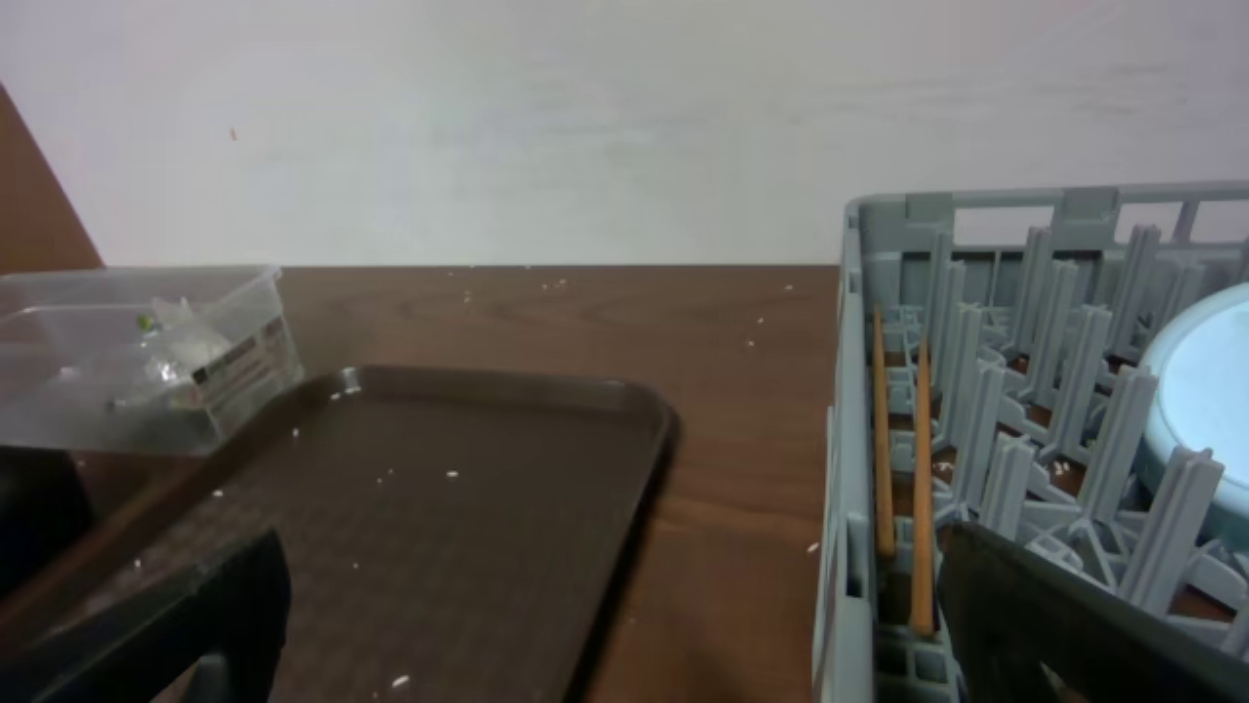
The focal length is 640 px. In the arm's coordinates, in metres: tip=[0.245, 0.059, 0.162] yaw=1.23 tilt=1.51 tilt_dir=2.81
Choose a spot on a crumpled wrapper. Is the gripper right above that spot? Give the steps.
Crumpled wrapper: at (176, 342)
Spot straight below the gripper: below the image
Error right in the image ≈ -0.305 m
Error up in the image ≈ 0.296 m
Image right, in the arm's axes = (cos(yaw), sin(yaw)) = (cos(1.23), sin(1.23)) = (0.334, 0.942)
Image up, in the arm's axes = (-sin(yaw), cos(yaw)) = (-0.942, 0.334)
Move = error right × image right + error up × image up = -0.305 × (0.334, 0.942) + 0.296 × (-0.942, 0.334) = (-0.381, -0.188) m
Goal = tip + move = (0.245, 0.059) + (-0.381, -0.188) = (-0.136, -0.129) m
Length of the move = √((-0.381)² + (-0.188)²) = 0.425 m
Lined up (within 0.02 m)? 0.425 ≥ 0.02, so no
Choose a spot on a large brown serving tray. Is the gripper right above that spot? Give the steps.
Large brown serving tray: at (391, 510)
Spot straight below the gripper: below the image
Error right in the image ≈ -0.163 m
Error up in the image ≈ 0.217 m
Image right, in the arm's axes = (cos(yaw), sin(yaw)) = (cos(1.23), sin(1.23)) = (0.334, 0.942)
Image up, in the arm's axes = (-sin(yaw), cos(yaw)) = (-0.942, 0.334)
Move = error right × image right + error up × image up = -0.163 × (0.334, 0.942) + 0.217 × (-0.942, 0.334) = (-0.259, -0.081) m
Goal = tip + move = (0.245, 0.059) + (-0.259, -0.081) = (-0.014, -0.022) m
Length of the move = √((-0.259)² + (-0.081)²) = 0.271 m
Lined up (within 0.02 m)? 0.271 ≥ 0.02, so no
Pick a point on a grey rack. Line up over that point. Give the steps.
Grey rack: at (847, 487)
Spot straight below the gripper: below the image
Error right in the image ≈ 0.063 m
Error up in the image ≈ 0.094 m
Image right, in the arm's axes = (cos(yaw), sin(yaw)) = (cos(1.23), sin(1.23)) = (0.334, 0.942)
Image up, in the arm's axes = (-sin(yaw), cos(yaw)) = (-0.942, 0.334)
Move = error right × image right + error up × image up = 0.063 × (0.334, 0.942) + 0.094 × (-0.942, 0.334) = (-0.068, 0.091) m
Goal = tip + move = (0.245, 0.059) + (-0.068, 0.091) = (0.177, 0.150) m
Length of the move = √((-0.068)² + 0.091²) = 0.114 m
Lined up to begin with (within 0.02 m)? 0.114 ≥ 0.02, so no
